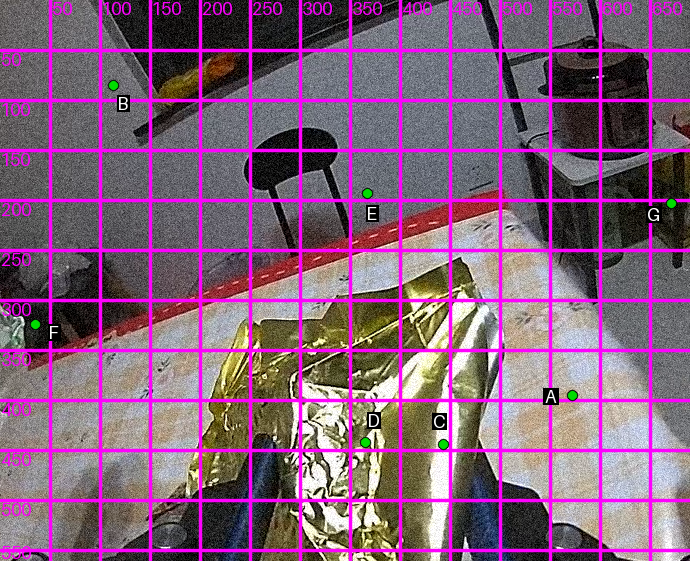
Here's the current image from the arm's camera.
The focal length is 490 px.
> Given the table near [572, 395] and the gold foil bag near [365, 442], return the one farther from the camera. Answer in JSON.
{"value": "table"}
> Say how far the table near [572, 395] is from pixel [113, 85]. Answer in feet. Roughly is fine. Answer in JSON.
{"value_ft": 5}
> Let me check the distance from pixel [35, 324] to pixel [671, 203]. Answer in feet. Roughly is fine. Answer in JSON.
{"value_ft": 6}
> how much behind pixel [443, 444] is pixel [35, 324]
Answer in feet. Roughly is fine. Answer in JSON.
{"value_ft": 4}
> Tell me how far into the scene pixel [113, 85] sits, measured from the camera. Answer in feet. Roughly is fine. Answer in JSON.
{"value_ft": 4}
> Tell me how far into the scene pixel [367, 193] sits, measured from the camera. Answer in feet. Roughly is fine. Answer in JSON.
{"value_ft": 5}
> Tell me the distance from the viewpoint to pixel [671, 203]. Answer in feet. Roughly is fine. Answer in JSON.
{"value_ft": 4}
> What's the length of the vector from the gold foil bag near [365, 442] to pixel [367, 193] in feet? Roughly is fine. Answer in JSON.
{"value_ft": 5}
